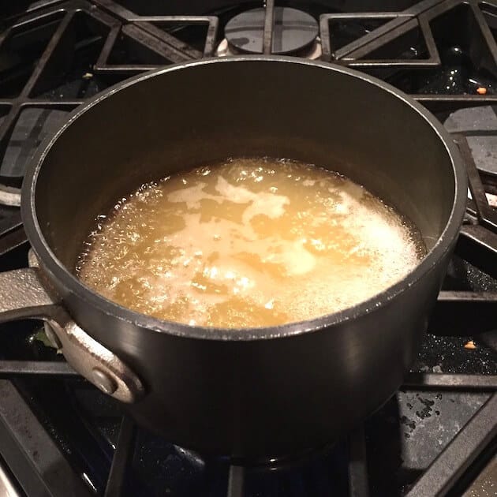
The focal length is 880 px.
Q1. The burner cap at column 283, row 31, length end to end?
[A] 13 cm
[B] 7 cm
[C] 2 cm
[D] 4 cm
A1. [B] 7 cm

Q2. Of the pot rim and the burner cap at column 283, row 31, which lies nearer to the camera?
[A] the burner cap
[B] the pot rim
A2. [B] the pot rim

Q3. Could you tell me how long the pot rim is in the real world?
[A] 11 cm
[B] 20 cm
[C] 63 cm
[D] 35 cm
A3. [B] 20 cm

